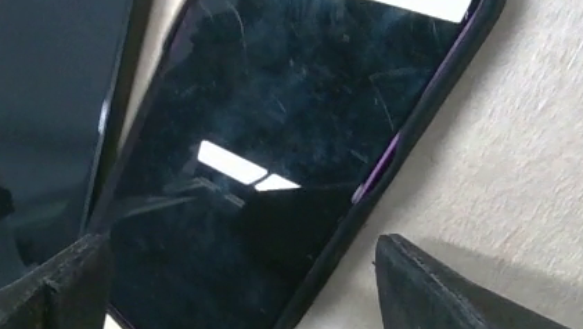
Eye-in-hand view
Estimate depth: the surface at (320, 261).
162 millimeters

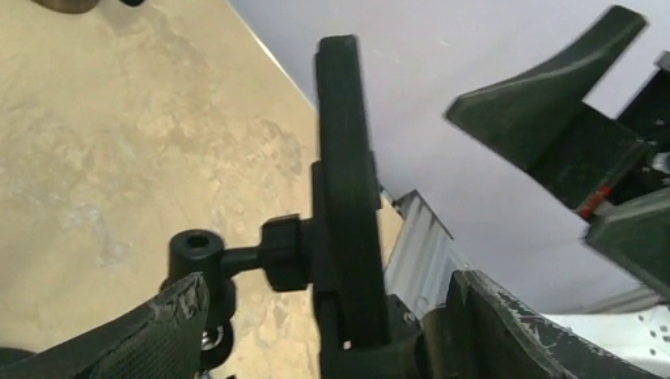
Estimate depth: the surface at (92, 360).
91 millimeters

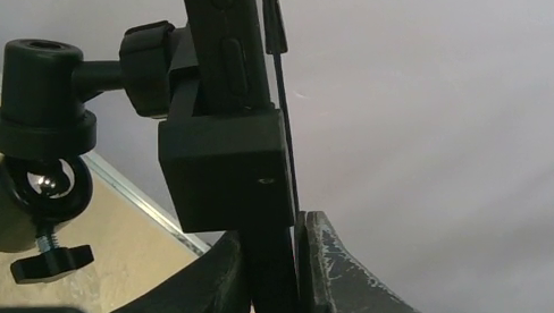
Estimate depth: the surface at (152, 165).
477 millimeters

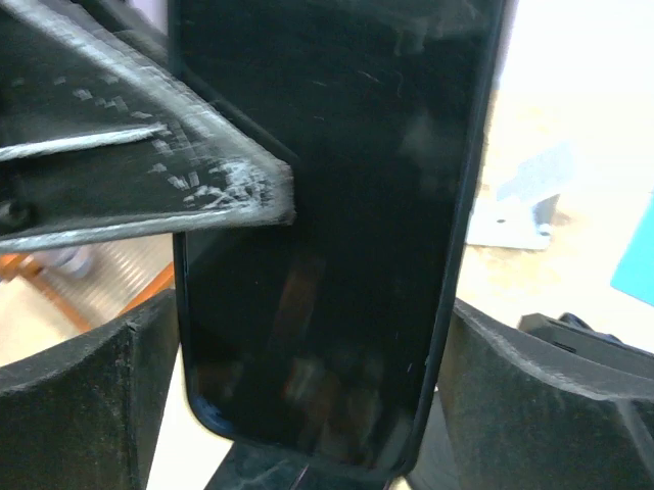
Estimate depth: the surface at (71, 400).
79 millimeters

